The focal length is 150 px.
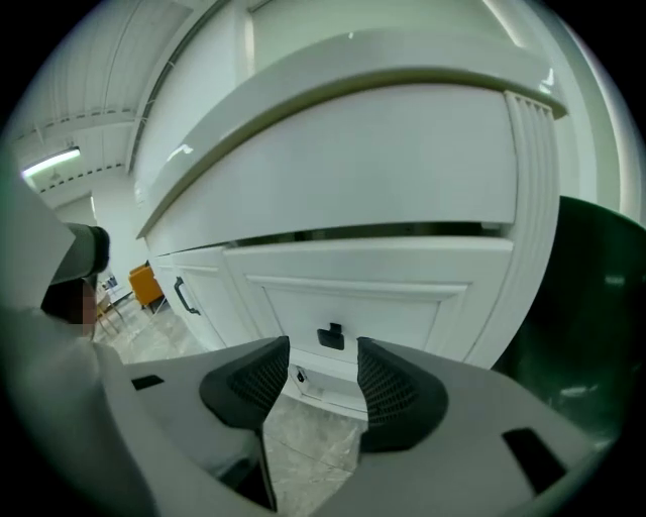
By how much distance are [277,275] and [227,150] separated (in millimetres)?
133

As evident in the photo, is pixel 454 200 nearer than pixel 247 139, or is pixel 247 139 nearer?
pixel 454 200

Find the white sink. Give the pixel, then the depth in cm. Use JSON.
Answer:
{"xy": [333, 132], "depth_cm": 7.7}

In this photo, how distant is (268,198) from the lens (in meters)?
0.112

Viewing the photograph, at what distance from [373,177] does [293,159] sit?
0.056 metres

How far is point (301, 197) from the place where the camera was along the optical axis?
0.337 ft

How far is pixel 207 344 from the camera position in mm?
517

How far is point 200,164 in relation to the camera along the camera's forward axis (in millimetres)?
117

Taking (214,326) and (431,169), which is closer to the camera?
(431,169)

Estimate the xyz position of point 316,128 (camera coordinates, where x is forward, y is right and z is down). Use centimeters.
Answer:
(7.9, -0.5, -8.3)

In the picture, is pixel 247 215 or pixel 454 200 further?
pixel 247 215

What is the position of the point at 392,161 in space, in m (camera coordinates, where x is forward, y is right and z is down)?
(0.074, 0.039, -0.056)

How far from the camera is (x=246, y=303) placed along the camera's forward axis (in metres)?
0.209

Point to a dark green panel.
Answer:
(597, 303)

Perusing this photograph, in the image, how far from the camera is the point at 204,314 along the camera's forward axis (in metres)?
0.325

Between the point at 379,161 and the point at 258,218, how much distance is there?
10.3 cm

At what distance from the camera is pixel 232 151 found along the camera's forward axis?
106mm

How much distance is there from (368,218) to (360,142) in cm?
4.7

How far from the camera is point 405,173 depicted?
0.243 ft
